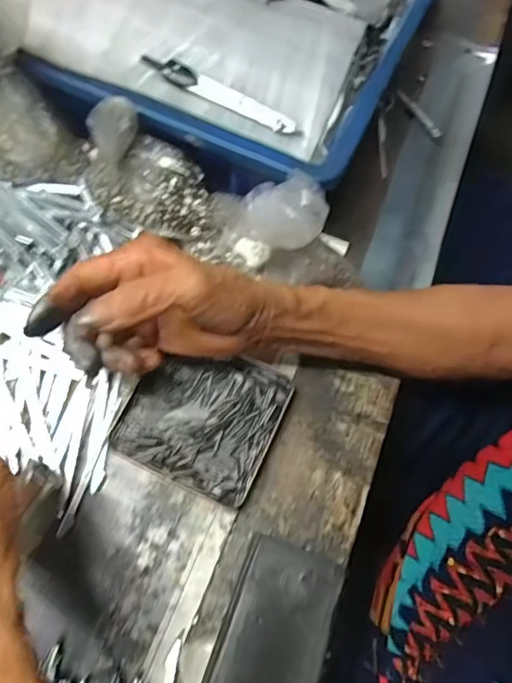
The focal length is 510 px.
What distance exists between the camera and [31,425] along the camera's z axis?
32.1 centimetres

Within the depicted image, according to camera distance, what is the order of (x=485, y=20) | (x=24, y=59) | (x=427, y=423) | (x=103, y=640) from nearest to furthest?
(x=103, y=640), (x=24, y=59), (x=427, y=423), (x=485, y=20)

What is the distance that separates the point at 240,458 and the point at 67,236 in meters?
0.198

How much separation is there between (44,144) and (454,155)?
329 mm

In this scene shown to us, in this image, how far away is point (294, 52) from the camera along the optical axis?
338mm

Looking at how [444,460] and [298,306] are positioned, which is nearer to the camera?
[298,306]

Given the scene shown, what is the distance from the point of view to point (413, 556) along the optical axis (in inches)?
13.58

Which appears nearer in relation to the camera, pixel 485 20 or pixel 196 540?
pixel 196 540

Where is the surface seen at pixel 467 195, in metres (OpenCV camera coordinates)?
(0.478, -0.330, 1.184)

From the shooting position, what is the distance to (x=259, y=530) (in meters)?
0.316

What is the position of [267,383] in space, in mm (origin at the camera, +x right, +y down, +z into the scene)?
(7, 29, 349)

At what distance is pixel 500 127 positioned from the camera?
47.83 inches

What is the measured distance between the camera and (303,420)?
344mm

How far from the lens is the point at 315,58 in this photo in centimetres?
33.5

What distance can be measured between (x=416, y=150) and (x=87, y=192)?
0.892 feet

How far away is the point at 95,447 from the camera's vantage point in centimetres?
32.3

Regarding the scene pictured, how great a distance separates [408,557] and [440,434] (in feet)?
0.401

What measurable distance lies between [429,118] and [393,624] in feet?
1.295

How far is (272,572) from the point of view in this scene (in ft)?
0.970

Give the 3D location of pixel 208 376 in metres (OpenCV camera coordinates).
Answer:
(-0.033, 0.024, 0.349)

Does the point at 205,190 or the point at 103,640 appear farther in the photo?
the point at 205,190

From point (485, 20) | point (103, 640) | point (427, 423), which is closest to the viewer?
point (103, 640)

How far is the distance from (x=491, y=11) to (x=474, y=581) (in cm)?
53.1
